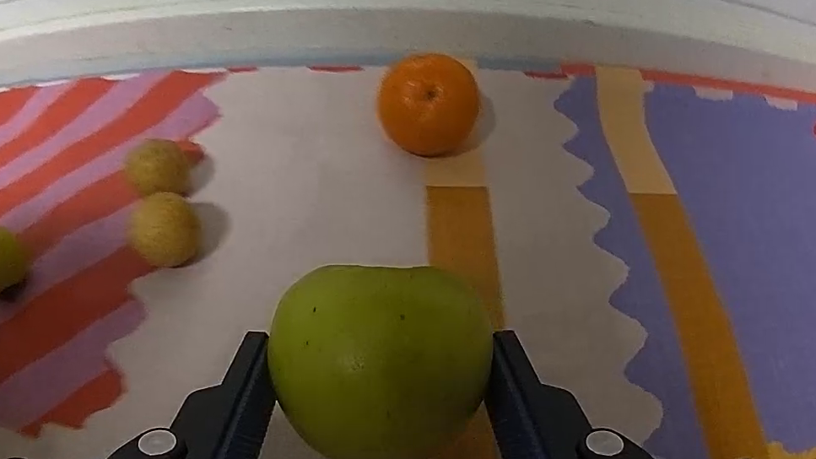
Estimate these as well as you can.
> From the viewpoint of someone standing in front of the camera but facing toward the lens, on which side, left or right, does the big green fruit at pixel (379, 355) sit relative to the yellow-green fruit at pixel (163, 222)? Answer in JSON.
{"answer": "left"}
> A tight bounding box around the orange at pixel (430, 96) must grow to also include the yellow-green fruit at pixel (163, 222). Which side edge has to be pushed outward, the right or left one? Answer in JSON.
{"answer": "left"}
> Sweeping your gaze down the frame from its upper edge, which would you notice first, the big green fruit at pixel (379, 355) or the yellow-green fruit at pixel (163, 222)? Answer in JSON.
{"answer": "the yellow-green fruit"}
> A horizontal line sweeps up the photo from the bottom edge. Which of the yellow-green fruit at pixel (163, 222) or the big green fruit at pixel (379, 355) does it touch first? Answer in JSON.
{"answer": "the big green fruit"}
